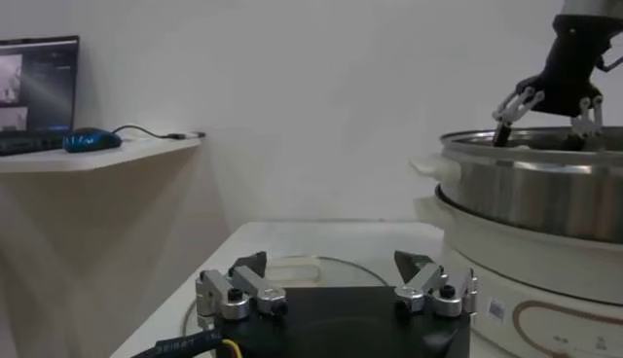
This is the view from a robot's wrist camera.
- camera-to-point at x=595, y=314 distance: 264 mm
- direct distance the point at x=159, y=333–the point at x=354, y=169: 490 mm
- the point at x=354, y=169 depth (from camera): 732 mm
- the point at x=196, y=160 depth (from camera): 773 mm
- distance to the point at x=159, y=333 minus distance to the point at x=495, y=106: -259 mm
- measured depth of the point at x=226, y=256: 611 mm
